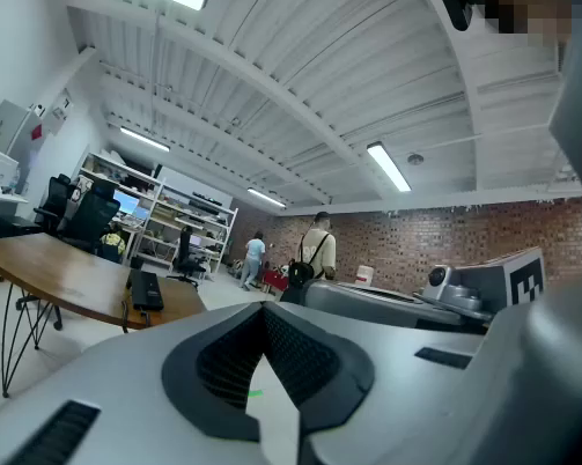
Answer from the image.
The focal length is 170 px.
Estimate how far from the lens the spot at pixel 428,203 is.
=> 2.65 m
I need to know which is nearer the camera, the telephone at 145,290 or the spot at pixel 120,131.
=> the telephone at 145,290
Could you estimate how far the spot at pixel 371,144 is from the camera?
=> 1.76 m
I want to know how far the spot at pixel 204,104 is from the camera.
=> 2.01 m
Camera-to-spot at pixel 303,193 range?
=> 4.62 m
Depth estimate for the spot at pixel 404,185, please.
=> 2.29 m
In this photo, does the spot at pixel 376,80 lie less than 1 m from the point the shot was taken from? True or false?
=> false
